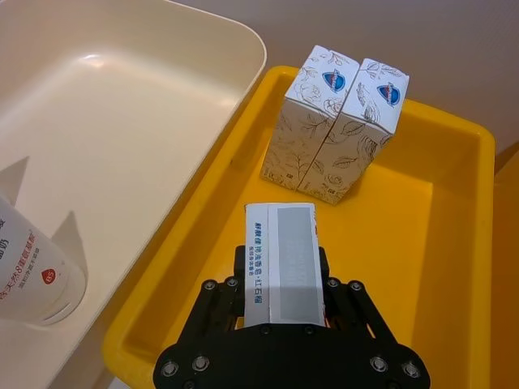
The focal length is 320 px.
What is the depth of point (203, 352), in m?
0.113
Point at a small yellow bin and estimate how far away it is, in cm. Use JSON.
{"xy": [454, 242], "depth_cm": 21.4}
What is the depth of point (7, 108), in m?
0.311
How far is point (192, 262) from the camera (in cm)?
21.0
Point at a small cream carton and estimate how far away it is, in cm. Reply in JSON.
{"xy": [282, 260], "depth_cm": 14.5}
